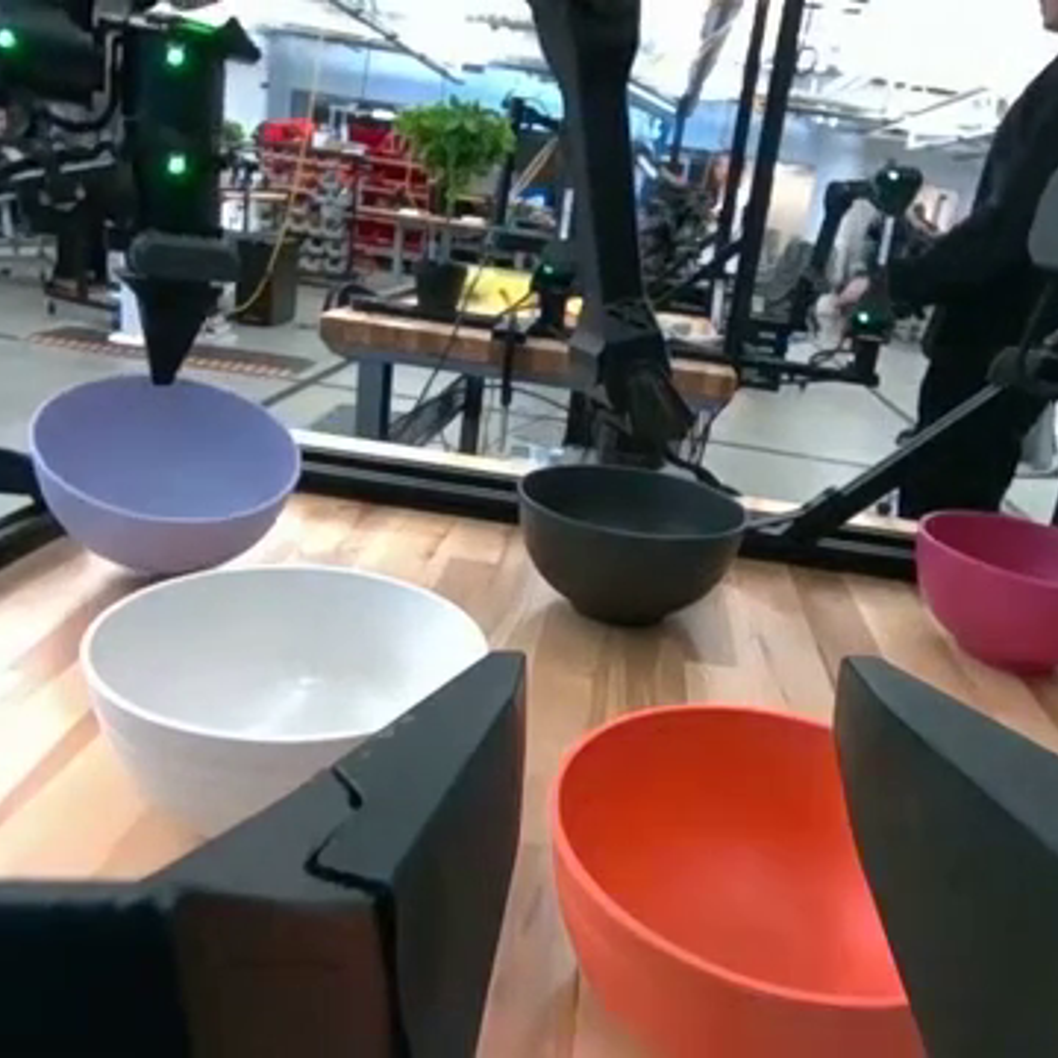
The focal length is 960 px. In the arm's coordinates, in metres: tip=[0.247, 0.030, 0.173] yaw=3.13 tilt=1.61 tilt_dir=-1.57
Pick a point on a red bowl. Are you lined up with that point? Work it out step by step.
Red bowl: at (739, 865)
Spot straight below the gripper: below the picture
Error right in the picture ≈ 0.062 m
Error up in the picture ≈ 0.221 m
Picture right, in the arm's axes = (cos(yaw), sin(yaw)) = (cos(3.13), sin(3.13)) = (-1.000, 0.012)
Picture up, in the arm's axes = (-sin(yaw), cos(yaw)) = (-0.012, -1.000)
Move = error right × picture right + error up × picture up = 0.062 × (-1.000, 0.012) + 0.221 × (-0.012, -1.000) = (-0.065, -0.220) m
New position = tip + move = (0.247, 0.030) + (-0.065, -0.220) = (0.182, -0.190) m
Length of the move = √((-0.065)² + (-0.220)²) = 0.229 m
Lined up (within 0.02 m)? 0.229 ≥ 0.02, so no
